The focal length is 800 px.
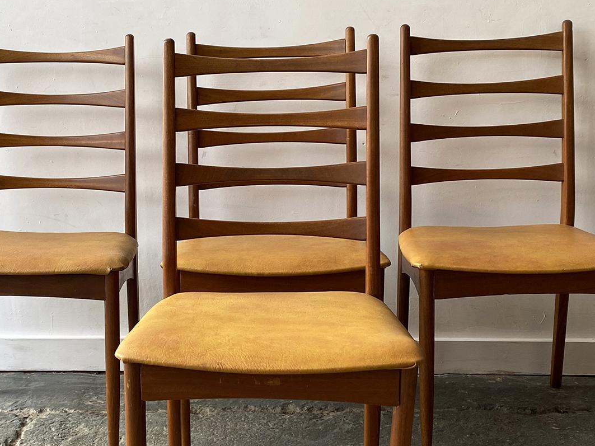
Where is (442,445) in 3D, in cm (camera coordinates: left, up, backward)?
(-35, -54, -191)

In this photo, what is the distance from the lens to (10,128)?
236cm

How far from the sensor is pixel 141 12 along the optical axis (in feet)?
7.61

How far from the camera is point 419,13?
233 cm

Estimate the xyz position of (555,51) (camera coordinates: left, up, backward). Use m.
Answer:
(-0.72, 0.48, -2.30)

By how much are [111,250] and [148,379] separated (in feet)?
2.10

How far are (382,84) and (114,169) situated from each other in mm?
822

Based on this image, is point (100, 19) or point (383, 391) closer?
point (383, 391)

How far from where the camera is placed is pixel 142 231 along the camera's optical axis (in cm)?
239

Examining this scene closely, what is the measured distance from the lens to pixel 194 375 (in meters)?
1.21

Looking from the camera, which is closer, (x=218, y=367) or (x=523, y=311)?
(x=218, y=367)

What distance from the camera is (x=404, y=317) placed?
6.72 ft

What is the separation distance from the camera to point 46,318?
2.42 metres

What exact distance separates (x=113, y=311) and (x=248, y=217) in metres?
0.74

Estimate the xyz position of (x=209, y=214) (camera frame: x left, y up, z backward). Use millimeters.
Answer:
(263, 24, -2364)

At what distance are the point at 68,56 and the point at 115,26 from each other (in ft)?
0.72

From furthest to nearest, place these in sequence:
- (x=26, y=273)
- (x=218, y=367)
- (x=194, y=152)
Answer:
1. (x=194, y=152)
2. (x=26, y=273)
3. (x=218, y=367)

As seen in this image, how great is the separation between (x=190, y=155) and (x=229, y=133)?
38cm

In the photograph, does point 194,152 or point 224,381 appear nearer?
point 224,381

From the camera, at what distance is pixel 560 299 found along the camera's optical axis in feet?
7.45

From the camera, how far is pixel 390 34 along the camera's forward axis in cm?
233

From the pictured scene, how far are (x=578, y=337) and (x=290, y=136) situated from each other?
109cm

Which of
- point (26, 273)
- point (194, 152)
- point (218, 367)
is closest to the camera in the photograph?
point (218, 367)
